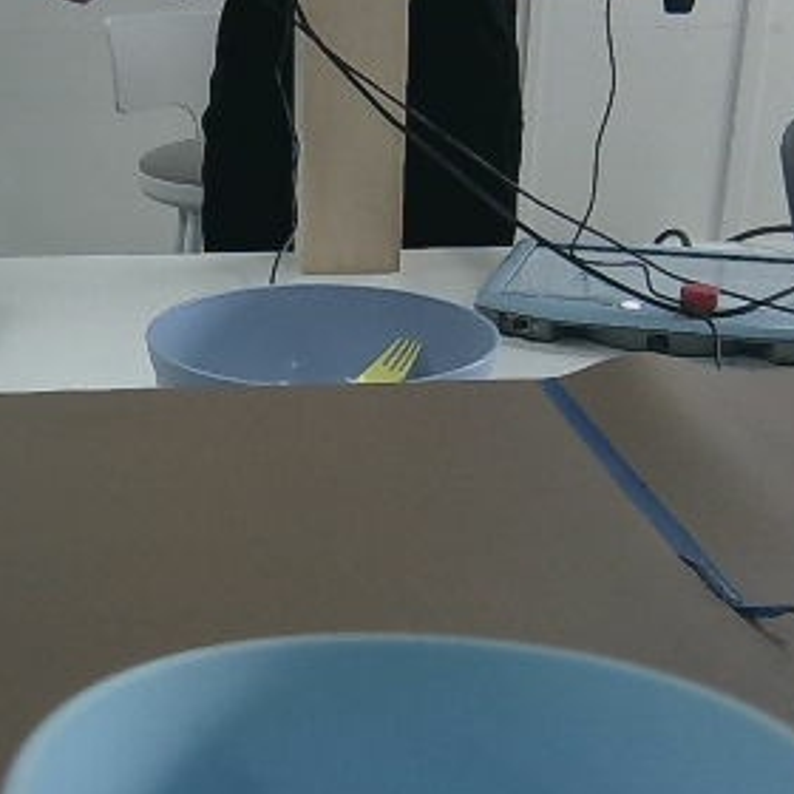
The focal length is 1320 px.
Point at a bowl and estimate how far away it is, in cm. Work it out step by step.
Pixel: (296, 333)
Edge pixels: (148, 337), (494, 330)
Size in pixels = √((494 - 148)² + (337 - 330)²) = 346 px
True size ≈ 19.5 cm
Distance from the camera = focal length × true size / size in pixels = 1320 × 19.5 / 346 = 74.4 cm
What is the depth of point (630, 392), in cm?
61.0
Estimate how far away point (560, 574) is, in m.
0.455
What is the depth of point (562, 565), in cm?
46.2
